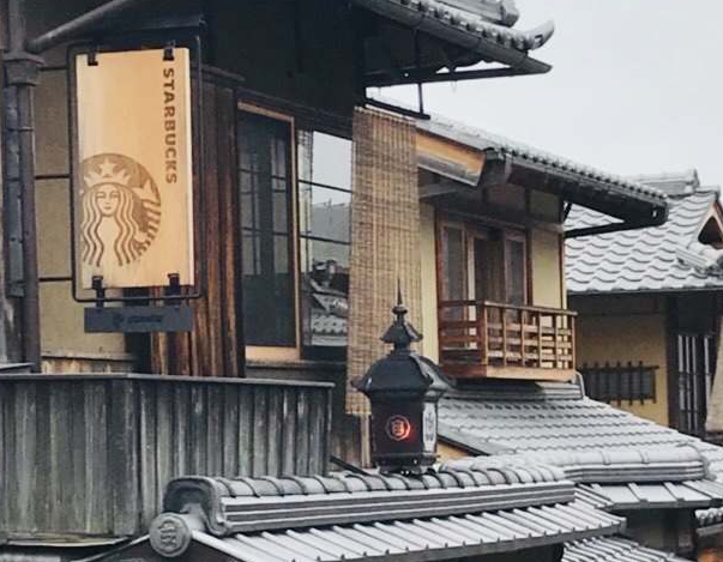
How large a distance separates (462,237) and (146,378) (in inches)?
444

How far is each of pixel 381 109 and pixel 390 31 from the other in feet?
2.66

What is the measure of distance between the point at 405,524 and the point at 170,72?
3591mm

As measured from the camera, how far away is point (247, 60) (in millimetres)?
14638

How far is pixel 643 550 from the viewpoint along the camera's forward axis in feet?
65.8

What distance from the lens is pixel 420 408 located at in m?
14.7

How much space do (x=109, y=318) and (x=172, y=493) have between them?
1.18 metres

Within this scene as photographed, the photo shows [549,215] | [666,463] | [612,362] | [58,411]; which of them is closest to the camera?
[58,411]

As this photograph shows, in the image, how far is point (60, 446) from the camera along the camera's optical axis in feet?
37.4

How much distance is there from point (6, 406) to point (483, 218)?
12015mm

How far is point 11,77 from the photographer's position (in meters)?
11.5

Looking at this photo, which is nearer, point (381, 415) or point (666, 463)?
point (381, 415)

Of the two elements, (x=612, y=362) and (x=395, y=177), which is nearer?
(x=395, y=177)

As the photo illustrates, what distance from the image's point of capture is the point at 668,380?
2884cm

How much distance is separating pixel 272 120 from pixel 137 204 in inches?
143

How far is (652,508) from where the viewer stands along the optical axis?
20271 mm

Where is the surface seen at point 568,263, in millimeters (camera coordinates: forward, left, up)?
(29440, -2959, 258)

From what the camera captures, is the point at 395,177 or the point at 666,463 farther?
the point at 666,463

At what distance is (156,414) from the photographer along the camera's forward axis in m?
11.6

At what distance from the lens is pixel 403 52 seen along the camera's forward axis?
16966mm

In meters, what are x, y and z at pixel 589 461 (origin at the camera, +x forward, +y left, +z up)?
(19.93, -2.19, -1.74)

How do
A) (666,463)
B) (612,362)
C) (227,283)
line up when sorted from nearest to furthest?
(227,283)
(666,463)
(612,362)

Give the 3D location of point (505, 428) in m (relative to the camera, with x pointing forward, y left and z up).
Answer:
(21.21, -1.48, -1.51)
